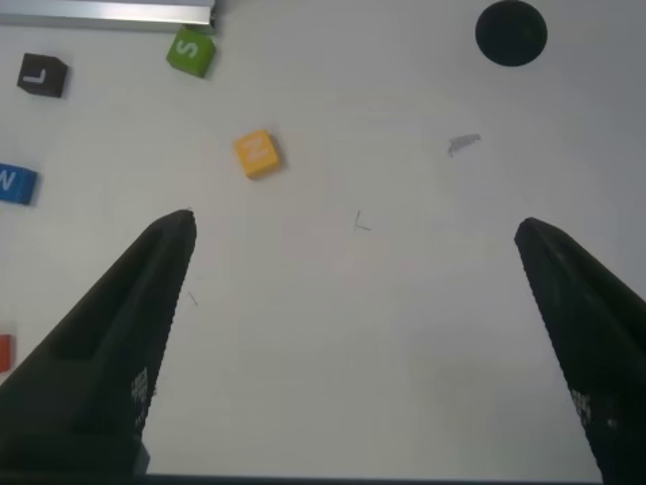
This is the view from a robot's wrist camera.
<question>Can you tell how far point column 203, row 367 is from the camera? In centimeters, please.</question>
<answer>~34.2 cm.</answer>
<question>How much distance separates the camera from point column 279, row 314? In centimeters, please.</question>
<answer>~34.5 cm.</answer>
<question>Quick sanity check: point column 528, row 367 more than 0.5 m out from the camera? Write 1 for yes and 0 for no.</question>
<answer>0</answer>
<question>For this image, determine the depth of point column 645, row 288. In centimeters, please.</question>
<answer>~33.9 cm.</answer>
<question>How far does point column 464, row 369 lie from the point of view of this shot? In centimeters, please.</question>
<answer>~33.6 cm.</answer>
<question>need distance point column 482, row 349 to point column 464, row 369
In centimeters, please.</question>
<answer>~2.1 cm.</answer>
